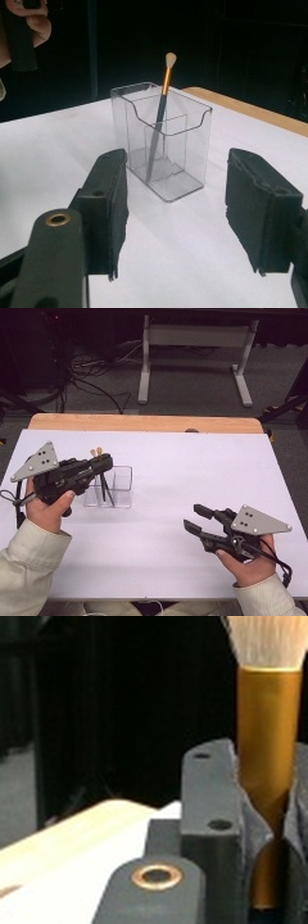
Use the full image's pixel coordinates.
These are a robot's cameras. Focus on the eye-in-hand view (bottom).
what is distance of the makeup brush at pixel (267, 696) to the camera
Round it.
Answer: About 10 centimetres
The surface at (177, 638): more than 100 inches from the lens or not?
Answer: No
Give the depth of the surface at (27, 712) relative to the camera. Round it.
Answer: About 278 centimetres
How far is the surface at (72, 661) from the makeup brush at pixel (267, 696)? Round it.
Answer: About 149 centimetres
